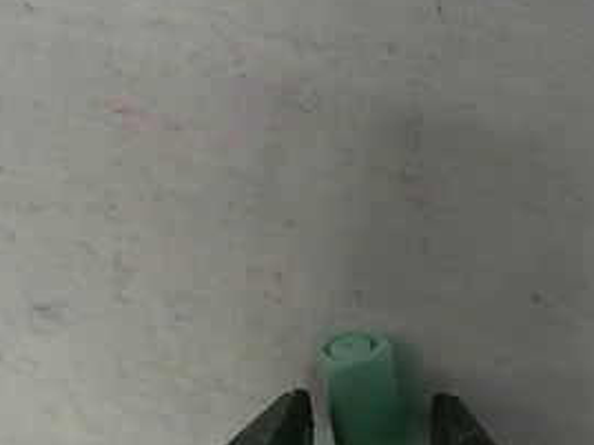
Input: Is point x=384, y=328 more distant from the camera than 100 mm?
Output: yes
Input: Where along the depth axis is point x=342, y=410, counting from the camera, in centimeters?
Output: 14.5 cm
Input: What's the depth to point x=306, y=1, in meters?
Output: 0.127 m
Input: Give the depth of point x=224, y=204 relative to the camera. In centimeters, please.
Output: 14.6 cm
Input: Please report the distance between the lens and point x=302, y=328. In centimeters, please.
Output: 14.9 cm
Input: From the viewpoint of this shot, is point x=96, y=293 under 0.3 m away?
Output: yes
